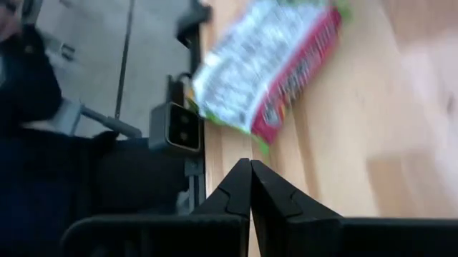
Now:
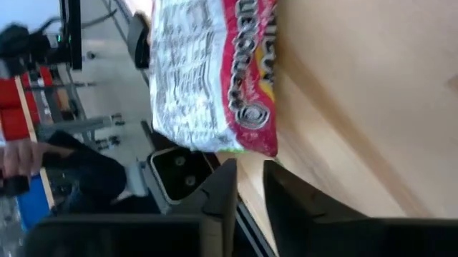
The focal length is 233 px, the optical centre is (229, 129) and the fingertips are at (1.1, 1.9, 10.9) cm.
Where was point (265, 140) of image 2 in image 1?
[268, 135]
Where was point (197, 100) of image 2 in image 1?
[245, 88]
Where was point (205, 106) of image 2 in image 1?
[248, 95]
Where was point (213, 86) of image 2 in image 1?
[262, 89]
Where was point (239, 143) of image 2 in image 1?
[250, 128]
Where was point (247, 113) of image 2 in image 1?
[271, 115]
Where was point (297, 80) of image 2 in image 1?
[296, 116]
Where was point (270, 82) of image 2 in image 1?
[287, 109]
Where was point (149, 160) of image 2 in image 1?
[166, 106]
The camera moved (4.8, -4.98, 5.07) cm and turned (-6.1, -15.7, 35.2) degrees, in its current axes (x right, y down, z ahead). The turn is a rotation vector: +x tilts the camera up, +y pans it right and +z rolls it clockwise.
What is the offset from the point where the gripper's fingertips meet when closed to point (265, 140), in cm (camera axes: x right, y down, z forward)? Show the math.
Match in image 1: (268, 135)
Lens distortion: small
Without the rotation = (268, 135) rotated by (6.1, 15.7, -35.2) degrees = (323, 65)
Disparity in y = 65 - 140 = -75 px
Pixels from centre = 65 - 129 = -64 px
Depth = (focal length * move down - pixels from centre * move ahead) / disparity = (233 * (-4.98) - (-64) * 5.07) / (-75) = (-1160.34 - (-324.48)) / (-75) = -835.86 / (-75) = 11.1 cm
Right of the camera = (x - centre x) * depth / focal length = (265 - 229) * 11.1 / 233 = 1.7 cm
Down from the camera = (y - centre y) * depth / focal length = (140 - 129) * 11.1 / 233 = 0.5 cm
From the fingertips = (right, down, depth) - fingertips = (1.7, 0.5, 11.1) - (1.1, 1.9, 10.9) = (0.6, -1.4, 0.2) cm
Between the fingers? maybe
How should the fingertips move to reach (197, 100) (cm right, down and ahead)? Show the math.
Match in image 1: (245, 88)
Lens distortion: small
Without the rotation = (245, 88) rotated by (6.1, 15.7, -35.2) degrees = (272, 39)
Disparity in x = 272 - 197 = 75 px
Pixels from centre = 272 - 229 = 43 px
Depth = (focal length * move right - pixels from centre * move ahead) / disparity = (233 * 4.8 - 43 * 5.07) / 75 = (1118.4 - 218.01) / 75 = 900.39 / 75 = 12.0 cm
Right of the camera = (x - centre x) * depth / focal length = (197 - 229) * 12.0 / 233 = -1.6 cm
Down from the camera = (y - centre y) * depth / focal length = (100 - 129) * 12.0 / 233 = -1.5 cm
From the fingertips = (right, down, depth) - fingertips = (-1.6, -1.5, 12.0) - (1.1, 1.9, 10.9) = (-2.7, -3.4, 1.1) cm
Between the fingers? no
